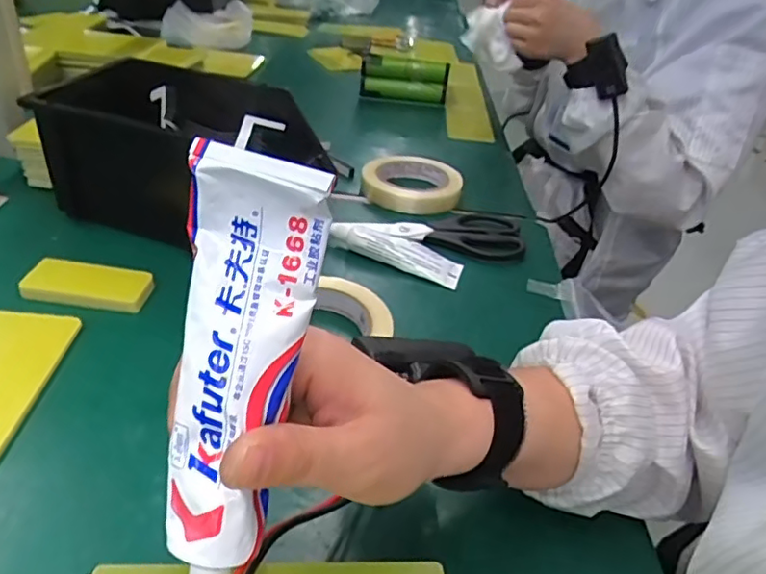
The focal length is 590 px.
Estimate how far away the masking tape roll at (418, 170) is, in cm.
68.6
